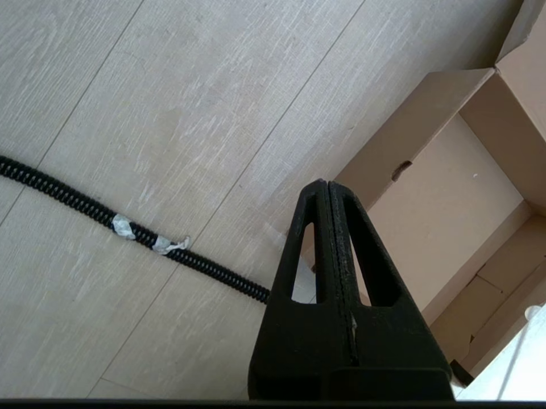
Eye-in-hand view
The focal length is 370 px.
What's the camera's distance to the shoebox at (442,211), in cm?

approx. 46.9 cm

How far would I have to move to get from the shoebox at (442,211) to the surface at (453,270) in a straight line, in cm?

approx. 10.3 cm

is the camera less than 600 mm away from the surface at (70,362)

yes

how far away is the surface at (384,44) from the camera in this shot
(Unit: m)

approx. 0.380 m

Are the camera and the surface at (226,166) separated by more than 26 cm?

yes

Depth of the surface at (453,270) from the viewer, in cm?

approx. 51.2 cm

